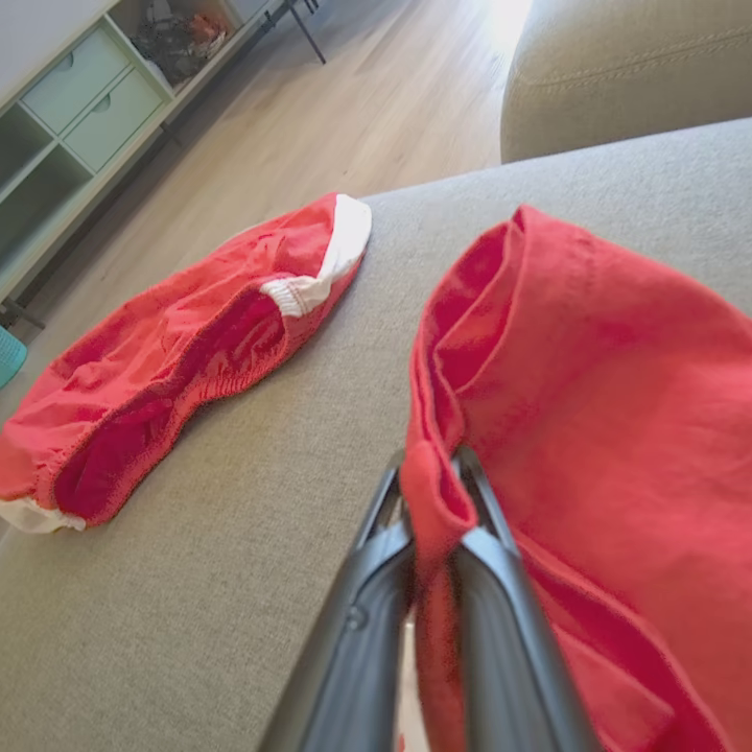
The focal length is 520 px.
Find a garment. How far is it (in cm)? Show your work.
Pixel: (194, 341)
Edge pixels: (0, 513), (349, 198)
Size in the image = sqrt((349 - 0)^2 + (513 - 198)^2) = 470 px
Physical size ≈ 28.1 cm
Depth = focal length * physical size / size in the image = 520 * 28.1 / 470 = 31.1 cm
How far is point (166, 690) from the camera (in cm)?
21.2
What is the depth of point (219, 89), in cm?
232.8
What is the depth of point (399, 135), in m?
1.271
